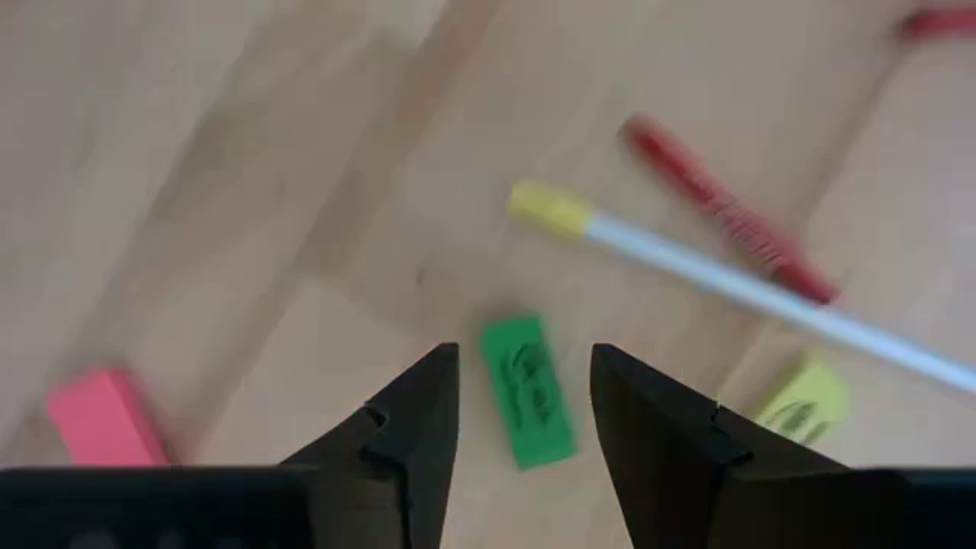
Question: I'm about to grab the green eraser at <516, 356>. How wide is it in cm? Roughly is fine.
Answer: 2 cm.

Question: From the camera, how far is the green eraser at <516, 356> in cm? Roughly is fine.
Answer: 15 cm.

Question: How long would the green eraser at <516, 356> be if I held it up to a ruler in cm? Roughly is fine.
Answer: 5 cm.

